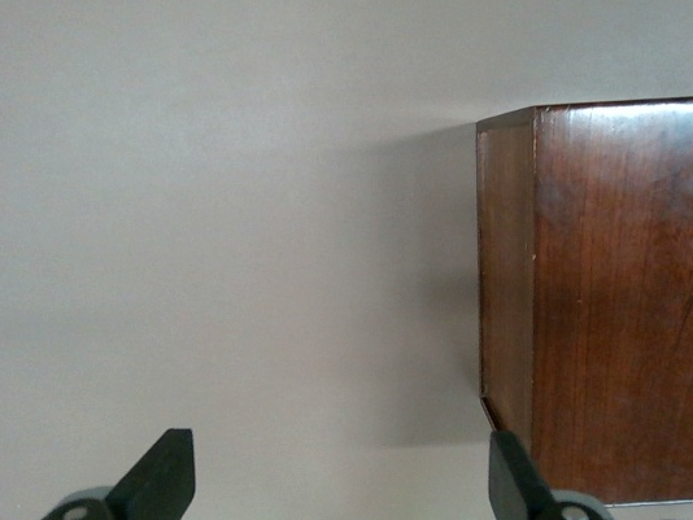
Q: How distant is pixel [409, 48] from pixel [547, 451]?
1) 17.1 inches
2) 10.0 inches
A: 1)
Q: For this image, determine the depth of pixel [160, 106].
1) 8.8 inches
2) 23.0 inches
3) 5.5 inches
4) 14.3 inches
A: 2)
Q: Compare pixel [626, 354] with pixel [371, 298]: which one is closer to the camera?
1) pixel [626, 354]
2) pixel [371, 298]
A: 1)
Q: Could you estimate how far pixel [547, 451] is from the camera?
1) 70.3 inches
2) 16.5 inches
3) 34.0 inches
4) 8.0 inches
A: 2)
Q: In the actual world, pixel [514, 22] is how far from pixel [371, 298]?
1) 22.3 inches
2) 13.9 inches
A: 2)
